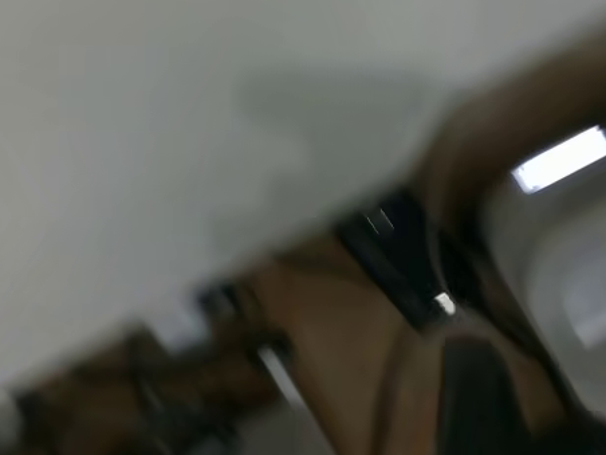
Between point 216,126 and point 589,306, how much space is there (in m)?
0.232

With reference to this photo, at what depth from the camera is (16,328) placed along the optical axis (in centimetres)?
47.5

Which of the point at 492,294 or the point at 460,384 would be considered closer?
the point at 460,384

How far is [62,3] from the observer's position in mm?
441

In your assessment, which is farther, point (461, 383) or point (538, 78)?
point (538, 78)

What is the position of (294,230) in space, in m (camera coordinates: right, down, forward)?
(-0.005, 0.002, 0.458)

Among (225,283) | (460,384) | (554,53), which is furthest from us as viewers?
(225,283)

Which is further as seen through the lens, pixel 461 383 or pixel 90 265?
pixel 90 265

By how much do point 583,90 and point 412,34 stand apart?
3.85 inches

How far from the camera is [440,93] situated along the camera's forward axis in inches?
17.36

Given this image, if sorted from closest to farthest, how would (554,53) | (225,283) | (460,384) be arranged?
(460,384), (554,53), (225,283)

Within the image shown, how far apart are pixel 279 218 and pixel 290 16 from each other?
110mm

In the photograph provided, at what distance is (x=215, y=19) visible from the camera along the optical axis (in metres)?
0.439

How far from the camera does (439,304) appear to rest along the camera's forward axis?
0.471 metres

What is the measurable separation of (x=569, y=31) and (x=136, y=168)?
0.245 meters

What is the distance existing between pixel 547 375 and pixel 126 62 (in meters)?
0.298

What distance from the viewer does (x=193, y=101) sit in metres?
0.447

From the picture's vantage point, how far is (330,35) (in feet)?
1.436

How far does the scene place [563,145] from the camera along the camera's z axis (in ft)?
1.465

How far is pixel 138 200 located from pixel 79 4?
0.109 metres

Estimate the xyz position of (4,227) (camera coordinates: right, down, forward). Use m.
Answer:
(-0.165, 0.000, 0.464)

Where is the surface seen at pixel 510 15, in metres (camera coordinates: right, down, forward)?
(0.110, -0.113, 0.432)

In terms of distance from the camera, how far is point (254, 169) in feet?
1.484
